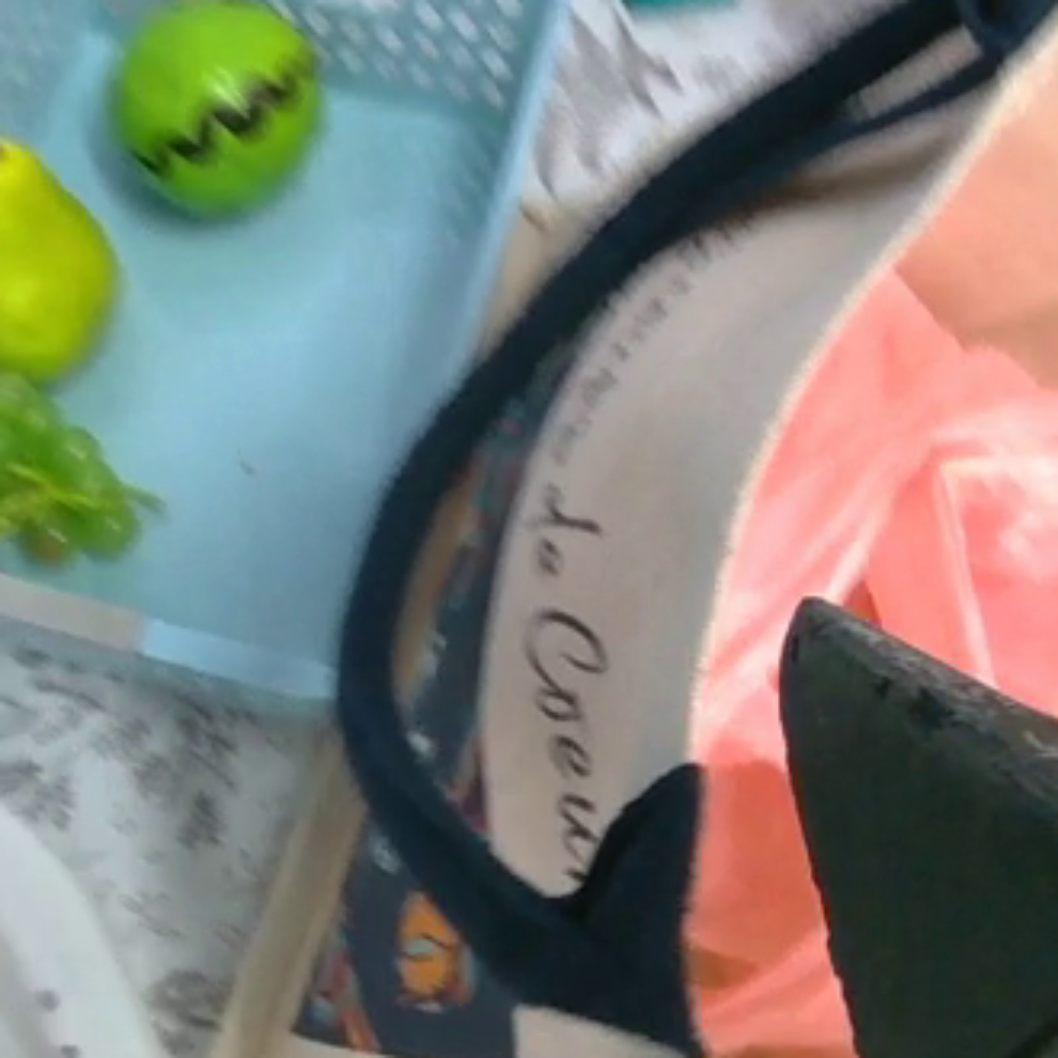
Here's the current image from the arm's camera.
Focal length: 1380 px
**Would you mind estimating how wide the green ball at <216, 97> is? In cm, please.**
~7.8 centimetres.

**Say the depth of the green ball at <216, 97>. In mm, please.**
~491 millimetres.

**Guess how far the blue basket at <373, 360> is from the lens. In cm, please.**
~52.2 centimetres.

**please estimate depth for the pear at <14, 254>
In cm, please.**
~45.6 centimetres.

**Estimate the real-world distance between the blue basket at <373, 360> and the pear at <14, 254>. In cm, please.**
~13.9 centimetres.

